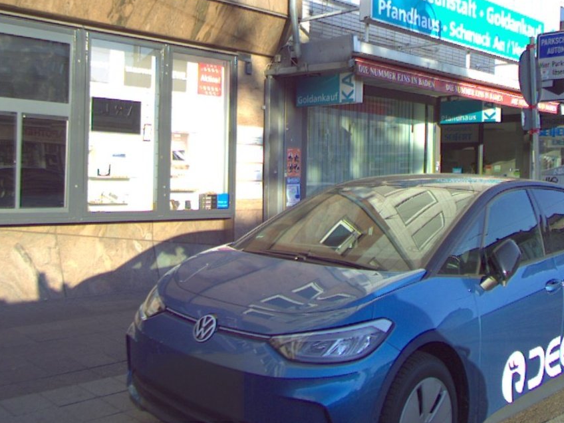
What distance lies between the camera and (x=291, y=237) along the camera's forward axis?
428 centimetres

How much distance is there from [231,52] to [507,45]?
532 centimetres

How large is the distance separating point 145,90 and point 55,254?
7.61ft

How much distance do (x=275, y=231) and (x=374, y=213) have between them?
4.69 ft

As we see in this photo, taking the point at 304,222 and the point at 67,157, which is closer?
the point at 304,222

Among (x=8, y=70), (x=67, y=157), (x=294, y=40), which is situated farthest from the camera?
(x=294, y=40)

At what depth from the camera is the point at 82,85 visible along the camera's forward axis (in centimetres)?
738

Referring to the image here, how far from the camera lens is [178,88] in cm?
866

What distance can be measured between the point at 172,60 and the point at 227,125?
1.27 m

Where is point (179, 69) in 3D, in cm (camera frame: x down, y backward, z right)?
(-181, -861, -137)

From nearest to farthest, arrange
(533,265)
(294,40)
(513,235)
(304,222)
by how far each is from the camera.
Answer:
(513,235)
(533,265)
(304,222)
(294,40)

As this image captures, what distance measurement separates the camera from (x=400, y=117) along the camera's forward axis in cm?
1305

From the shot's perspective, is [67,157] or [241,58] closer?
[67,157]

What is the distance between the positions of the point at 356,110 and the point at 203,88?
11.4 ft

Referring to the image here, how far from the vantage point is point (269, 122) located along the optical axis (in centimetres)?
948

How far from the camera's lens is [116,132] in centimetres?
802

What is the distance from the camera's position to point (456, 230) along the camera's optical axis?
3.77 metres

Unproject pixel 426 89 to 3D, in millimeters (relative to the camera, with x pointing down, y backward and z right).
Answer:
(-2180, -12494, 2636)

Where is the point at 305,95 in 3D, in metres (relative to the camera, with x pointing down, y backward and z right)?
(-1.65, -9.78, 0.33)

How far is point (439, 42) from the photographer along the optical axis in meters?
12.8

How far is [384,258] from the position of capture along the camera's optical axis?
5358 mm

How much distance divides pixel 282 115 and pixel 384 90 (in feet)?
8.51

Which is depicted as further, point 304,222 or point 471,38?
point 471,38
